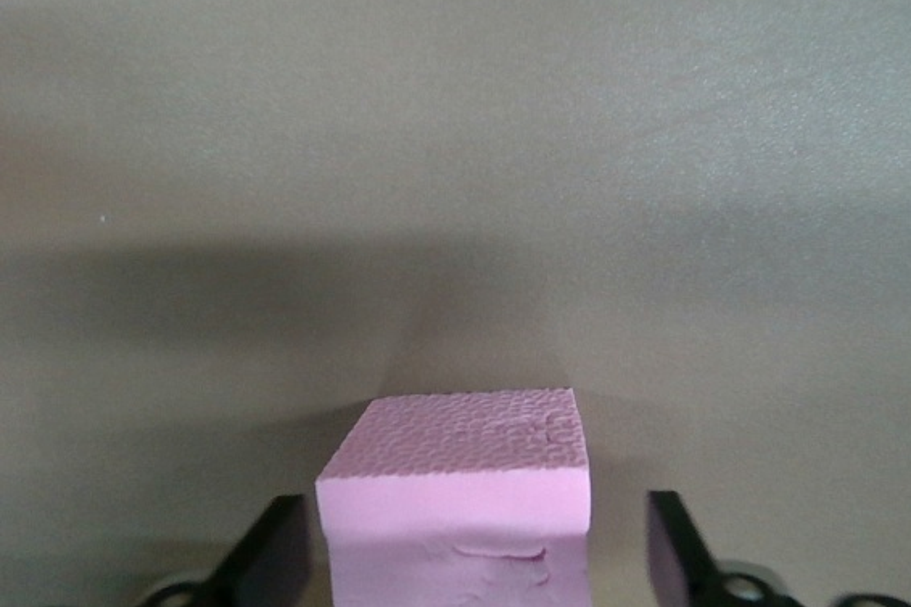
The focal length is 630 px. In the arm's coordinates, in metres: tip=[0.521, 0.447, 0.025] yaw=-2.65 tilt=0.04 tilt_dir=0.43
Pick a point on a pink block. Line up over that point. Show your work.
Pink block: pixel (459, 538)
Spot straight below the gripper: (477, 507)
Offset right in the image ≈ -0.001 m
Offset up in the image ≈ 0.012 m (measured in the arm's xy plane; from this camera angle, the point appears below the landing spot)
Image right, in the arm's axes = (cos(yaw), sin(yaw)) = (cos(-2.65), sin(-2.65)) = (-0.882, -0.472)
Image up, in the arm's axes = (-sin(yaw), cos(yaw)) = (0.472, -0.882)
Move = offset right × image right + offset up × image up = -0.001 × (-0.882, -0.472) + 0.012 × (0.472, -0.882) = (0.007, -0.010) m
Goal = tip + move = (0.521, 0.447) + (0.007, -0.010) = (0.528, 0.437) m
Length of the move = √(0.007² + (-0.010)²) = 0.012 m
Lined up before the move (within 0.02 m)? 0.012 < 0.02, so yes
